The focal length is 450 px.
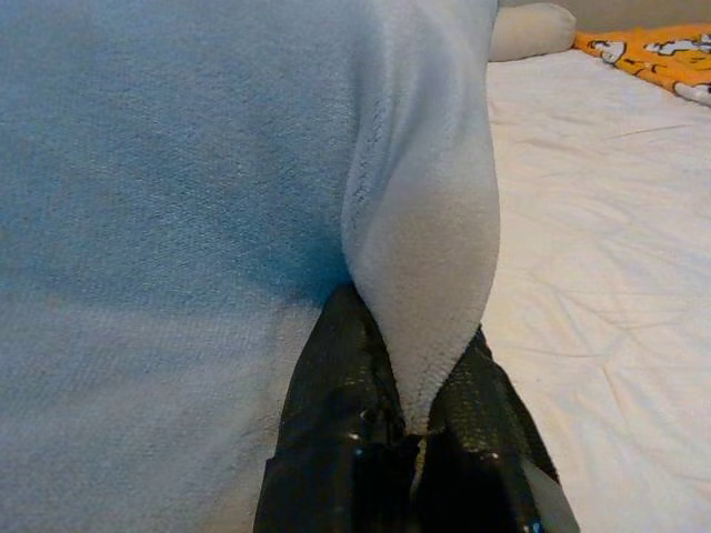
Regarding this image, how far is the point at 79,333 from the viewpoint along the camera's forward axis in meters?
0.082

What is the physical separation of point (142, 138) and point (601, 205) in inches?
21.28

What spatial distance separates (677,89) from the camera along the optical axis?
795 mm

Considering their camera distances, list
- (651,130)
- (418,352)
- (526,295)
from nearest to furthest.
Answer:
(418,352)
(526,295)
(651,130)

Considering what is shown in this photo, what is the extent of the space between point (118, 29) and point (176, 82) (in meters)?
0.015

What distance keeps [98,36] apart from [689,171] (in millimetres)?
677

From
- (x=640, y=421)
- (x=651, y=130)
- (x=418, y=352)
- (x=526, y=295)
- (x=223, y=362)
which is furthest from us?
(x=651, y=130)

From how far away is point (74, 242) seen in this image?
0.085 m

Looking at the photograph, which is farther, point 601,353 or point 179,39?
point 601,353

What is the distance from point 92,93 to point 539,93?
3.074 feet

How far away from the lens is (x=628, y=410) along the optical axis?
0.979ft

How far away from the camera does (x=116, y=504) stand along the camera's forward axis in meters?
0.070

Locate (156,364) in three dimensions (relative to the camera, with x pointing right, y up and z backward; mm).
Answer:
(-36, -18, -83)

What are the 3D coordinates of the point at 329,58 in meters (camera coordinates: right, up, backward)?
(-0.005, 0.039, -0.085)

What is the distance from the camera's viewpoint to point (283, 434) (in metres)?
0.062

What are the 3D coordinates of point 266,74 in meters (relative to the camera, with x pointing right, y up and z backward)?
(-0.016, 0.036, -0.085)

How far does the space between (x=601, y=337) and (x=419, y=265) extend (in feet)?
1.112

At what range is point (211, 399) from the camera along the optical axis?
83 millimetres

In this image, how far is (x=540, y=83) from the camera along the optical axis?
914mm

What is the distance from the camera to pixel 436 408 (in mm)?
63

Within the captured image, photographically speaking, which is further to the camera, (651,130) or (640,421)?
(651,130)

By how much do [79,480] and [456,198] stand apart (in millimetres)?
75

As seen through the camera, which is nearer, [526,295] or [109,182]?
[109,182]
